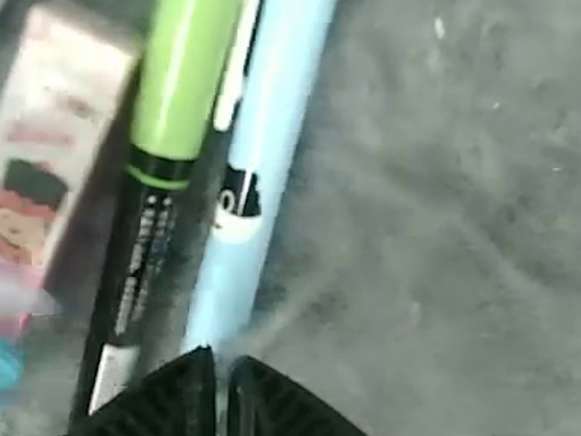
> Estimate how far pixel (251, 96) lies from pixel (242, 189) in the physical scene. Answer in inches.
0.6 inches
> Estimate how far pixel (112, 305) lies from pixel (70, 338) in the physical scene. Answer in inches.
0.8 inches
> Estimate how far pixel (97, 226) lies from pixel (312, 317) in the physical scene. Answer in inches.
1.8 inches
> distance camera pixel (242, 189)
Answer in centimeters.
11.9 centimeters
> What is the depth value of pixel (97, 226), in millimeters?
130 millimeters
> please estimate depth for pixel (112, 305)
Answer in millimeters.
128 millimeters
